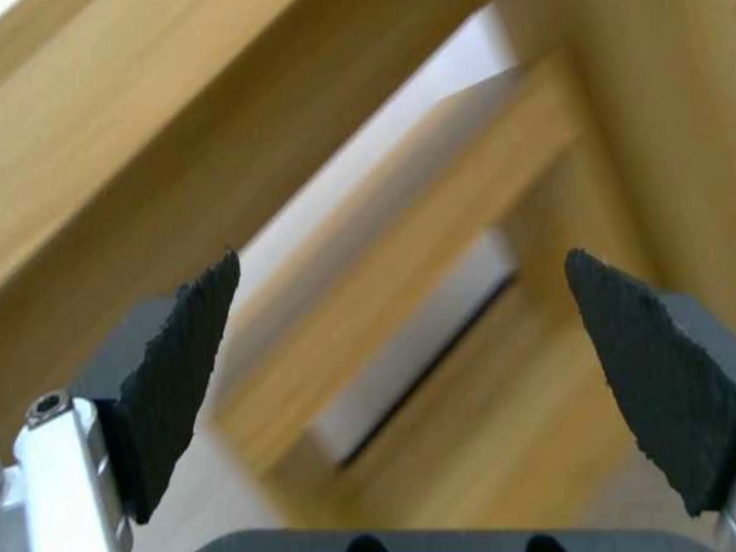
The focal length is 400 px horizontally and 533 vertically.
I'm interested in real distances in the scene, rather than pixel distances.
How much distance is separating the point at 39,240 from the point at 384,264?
32.3 cm

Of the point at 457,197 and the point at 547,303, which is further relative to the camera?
the point at 547,303

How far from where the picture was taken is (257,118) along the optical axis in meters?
0.587

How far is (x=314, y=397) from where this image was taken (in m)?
0.484

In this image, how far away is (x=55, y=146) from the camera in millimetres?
259

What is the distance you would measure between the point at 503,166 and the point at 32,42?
458 millimetres

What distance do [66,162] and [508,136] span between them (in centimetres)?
45.0

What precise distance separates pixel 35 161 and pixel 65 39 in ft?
0.203

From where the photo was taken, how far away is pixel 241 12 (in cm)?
27.5

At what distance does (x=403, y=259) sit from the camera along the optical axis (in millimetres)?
488

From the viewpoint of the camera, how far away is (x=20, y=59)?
0.812ft

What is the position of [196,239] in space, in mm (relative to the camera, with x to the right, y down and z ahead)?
(-253, -41, 590)

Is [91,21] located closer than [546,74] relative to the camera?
Yes

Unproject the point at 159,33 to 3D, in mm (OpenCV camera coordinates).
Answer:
(-139, -121, 264)

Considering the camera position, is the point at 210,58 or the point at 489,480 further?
the point at 489,480

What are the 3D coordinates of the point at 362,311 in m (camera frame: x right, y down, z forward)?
(-0.006, 0.031, 0.484)

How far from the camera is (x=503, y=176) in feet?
1.653

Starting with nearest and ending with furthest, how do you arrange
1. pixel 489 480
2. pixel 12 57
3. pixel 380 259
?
pixel 12 57 < pixel 380 259 < pixel 489 480

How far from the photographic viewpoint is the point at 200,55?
10.73 inches

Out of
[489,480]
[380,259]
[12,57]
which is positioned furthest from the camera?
[489,480]

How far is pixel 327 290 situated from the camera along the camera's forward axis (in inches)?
20.00

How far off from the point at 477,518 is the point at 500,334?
337 millimetres

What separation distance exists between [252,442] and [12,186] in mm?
301
